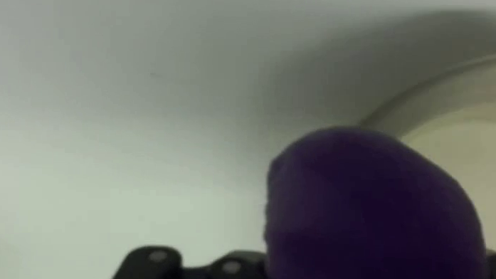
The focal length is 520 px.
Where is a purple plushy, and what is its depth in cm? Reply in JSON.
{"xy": [375, 240], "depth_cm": 11.8}
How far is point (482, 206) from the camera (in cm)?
24.2
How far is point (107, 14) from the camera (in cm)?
20.3
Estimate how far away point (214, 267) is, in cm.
12.4
